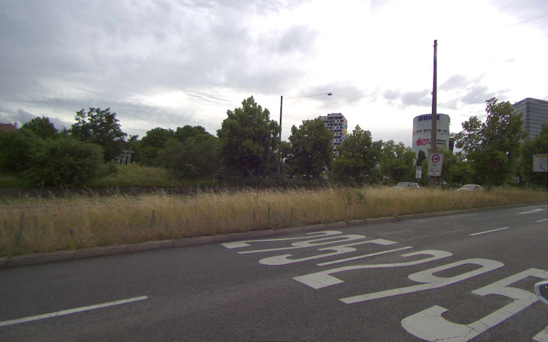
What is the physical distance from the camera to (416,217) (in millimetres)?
12424

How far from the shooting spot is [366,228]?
9507 mm

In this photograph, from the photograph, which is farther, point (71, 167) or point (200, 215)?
point (71, 167)

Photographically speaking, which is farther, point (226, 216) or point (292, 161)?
point (292, 161)

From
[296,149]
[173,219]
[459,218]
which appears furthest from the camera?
[296,149]

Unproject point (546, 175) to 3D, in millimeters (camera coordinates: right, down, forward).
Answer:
(31407, 329, 32659)

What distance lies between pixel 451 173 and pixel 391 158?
80.4 feet

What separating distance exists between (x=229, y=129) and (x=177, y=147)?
10453 mm

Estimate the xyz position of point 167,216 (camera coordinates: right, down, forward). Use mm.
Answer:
(-3154, 1201, 8148)

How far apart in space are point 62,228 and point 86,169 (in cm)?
2179

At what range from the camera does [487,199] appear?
17921 mm

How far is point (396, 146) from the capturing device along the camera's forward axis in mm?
51452

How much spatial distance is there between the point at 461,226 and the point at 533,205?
43.4 feet

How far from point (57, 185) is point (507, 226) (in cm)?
2929

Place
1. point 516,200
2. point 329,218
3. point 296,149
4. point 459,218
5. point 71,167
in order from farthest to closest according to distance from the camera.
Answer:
point 296,149 > point 71,167 > point 516,200 > point 459,218 > point 329,218

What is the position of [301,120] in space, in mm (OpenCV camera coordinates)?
(3721, -7468, 41523)

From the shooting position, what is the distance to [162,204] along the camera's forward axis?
28.2ft

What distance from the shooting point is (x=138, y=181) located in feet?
88.5

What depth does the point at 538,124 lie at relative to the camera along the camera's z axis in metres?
34.2

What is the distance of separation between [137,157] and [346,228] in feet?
176

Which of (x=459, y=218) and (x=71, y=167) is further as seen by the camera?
(x=71, y=167)

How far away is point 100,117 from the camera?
5648cm

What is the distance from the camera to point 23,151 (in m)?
23.7
